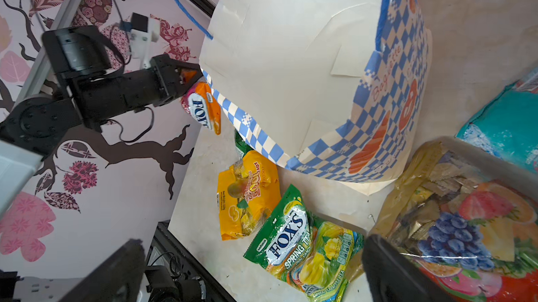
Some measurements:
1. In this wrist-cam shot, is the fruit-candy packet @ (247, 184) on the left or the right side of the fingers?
left
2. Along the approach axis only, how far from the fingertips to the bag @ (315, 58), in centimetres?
42.4 cm
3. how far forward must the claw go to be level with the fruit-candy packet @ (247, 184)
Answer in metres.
0.304 m
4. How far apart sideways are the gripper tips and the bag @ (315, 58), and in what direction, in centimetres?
right by 12.5 cm
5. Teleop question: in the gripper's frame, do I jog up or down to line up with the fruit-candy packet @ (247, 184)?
down
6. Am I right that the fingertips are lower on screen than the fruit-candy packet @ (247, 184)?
yes
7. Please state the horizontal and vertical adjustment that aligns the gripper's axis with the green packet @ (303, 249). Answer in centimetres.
right by 8.1 cm / down by 25.9 cm
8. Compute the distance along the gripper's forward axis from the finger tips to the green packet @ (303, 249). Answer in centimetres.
18.7 cm
